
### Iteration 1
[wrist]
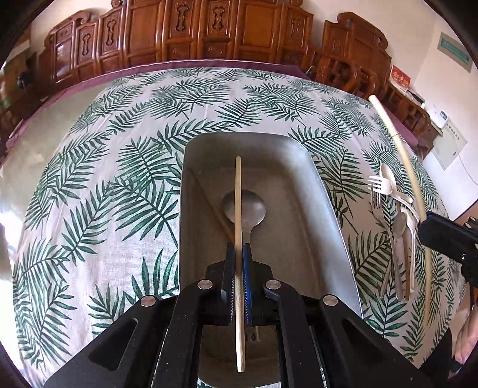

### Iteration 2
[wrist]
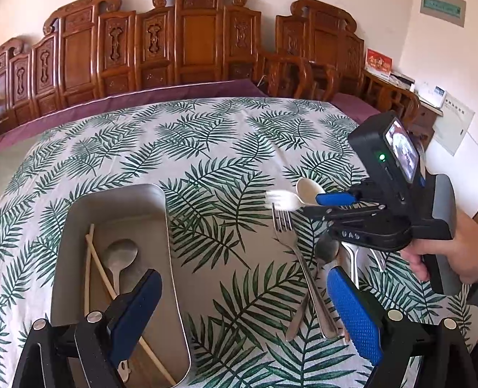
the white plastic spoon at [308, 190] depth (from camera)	307mm.
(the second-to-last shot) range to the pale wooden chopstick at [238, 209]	141mm.

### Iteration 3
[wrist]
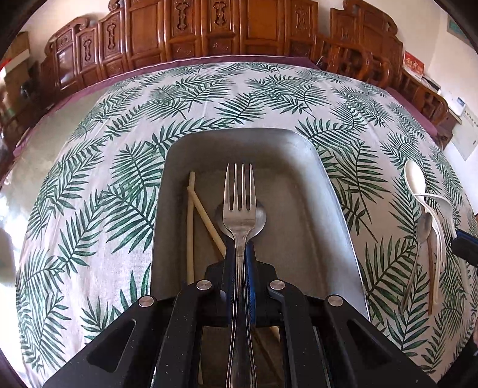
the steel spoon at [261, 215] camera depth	152mm.

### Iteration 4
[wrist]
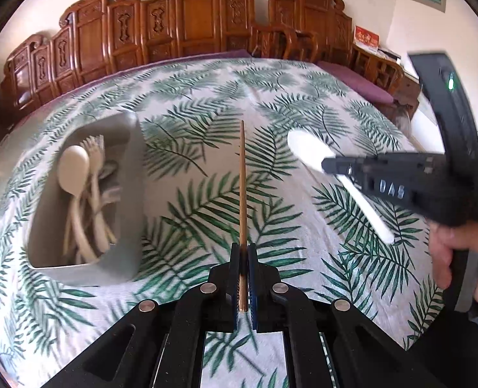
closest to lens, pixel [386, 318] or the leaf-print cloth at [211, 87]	Pixel [386, 318].
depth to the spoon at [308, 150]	191mm.
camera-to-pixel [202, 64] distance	504mm.

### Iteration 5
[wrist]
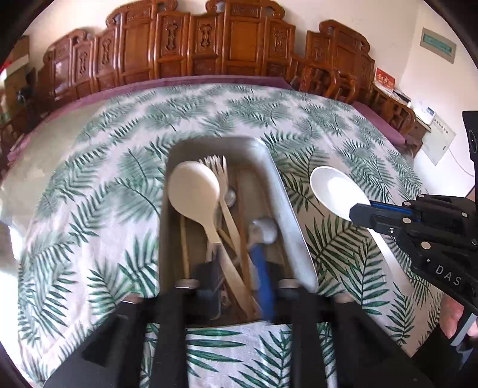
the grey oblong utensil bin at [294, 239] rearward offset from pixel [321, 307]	97mm.
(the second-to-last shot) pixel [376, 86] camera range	886mm.

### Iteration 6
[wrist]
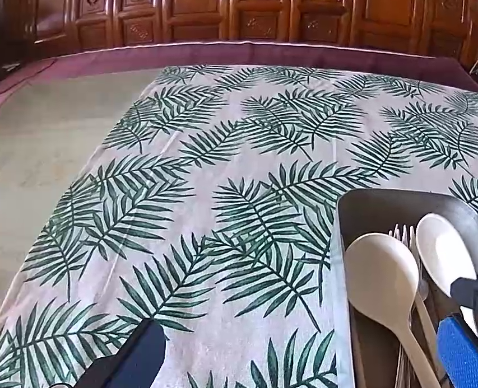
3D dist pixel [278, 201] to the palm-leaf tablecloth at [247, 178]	49mm.
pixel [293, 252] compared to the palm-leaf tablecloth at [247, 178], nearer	Pixel [293, 252].
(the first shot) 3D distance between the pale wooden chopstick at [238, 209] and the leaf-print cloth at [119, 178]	162mm.
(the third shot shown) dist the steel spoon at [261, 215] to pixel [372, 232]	127mm.
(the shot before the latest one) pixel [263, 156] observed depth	231mm.
